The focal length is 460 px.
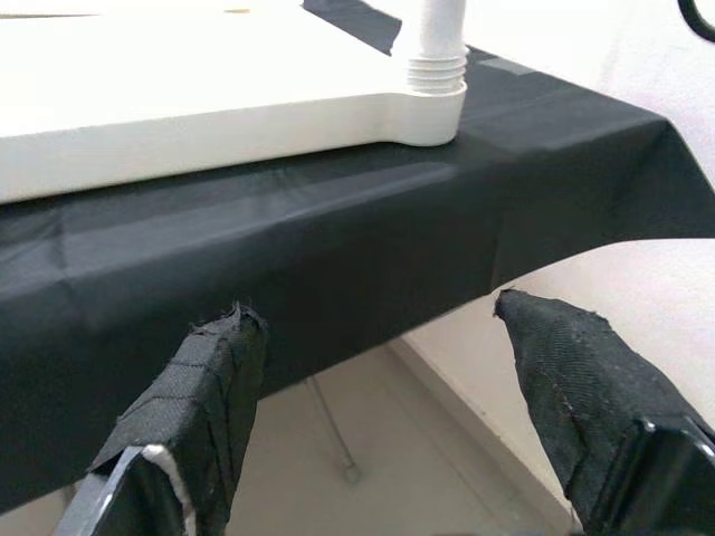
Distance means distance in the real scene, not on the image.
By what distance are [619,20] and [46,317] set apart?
1.640ft

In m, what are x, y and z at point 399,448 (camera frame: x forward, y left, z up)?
(0.840, -0.070, -0.337)

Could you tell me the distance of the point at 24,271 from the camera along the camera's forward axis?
17.9cm

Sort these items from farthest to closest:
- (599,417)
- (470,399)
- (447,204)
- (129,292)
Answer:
(470,399), (447,204), (129,292), (599,417)

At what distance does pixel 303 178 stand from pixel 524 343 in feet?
0.590

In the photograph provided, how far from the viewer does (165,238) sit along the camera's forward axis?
0.201 meters

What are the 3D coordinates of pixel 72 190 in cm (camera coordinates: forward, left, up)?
(23.2, 15.0, 4.0)

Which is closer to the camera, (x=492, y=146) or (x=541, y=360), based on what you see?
(x=541, y=360)

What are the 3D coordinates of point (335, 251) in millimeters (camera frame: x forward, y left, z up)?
(230, 13, 8)

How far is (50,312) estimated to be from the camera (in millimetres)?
176

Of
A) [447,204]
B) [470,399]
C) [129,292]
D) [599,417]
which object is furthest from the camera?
[470,399]

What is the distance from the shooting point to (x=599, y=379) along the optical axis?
0.224ft

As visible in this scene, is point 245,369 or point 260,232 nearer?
point 245,369

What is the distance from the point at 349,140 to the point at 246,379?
0.716 ft

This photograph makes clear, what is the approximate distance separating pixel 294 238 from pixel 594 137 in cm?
22.0

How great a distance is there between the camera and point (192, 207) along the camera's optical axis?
0.221m

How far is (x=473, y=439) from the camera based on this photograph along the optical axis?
2.827 feet

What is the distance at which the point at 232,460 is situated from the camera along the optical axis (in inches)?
3.18

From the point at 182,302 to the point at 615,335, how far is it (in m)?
0.170

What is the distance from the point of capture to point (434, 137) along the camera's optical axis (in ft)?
0.921

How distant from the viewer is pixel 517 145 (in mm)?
289
